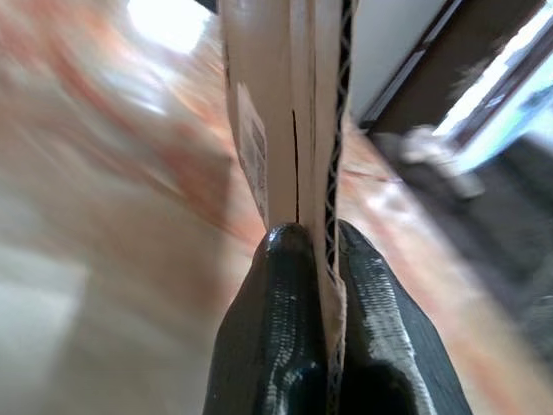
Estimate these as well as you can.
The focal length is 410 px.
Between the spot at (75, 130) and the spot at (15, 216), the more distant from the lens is the spot at (75, 130).
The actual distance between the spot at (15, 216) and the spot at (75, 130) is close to 9.1 cm.
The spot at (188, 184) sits 26.9 cm from the camera.
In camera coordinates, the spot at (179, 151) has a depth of 29.6 cm.
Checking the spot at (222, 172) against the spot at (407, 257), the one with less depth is the spot at (222, 172).
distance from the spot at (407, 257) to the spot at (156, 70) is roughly 30.6 cm
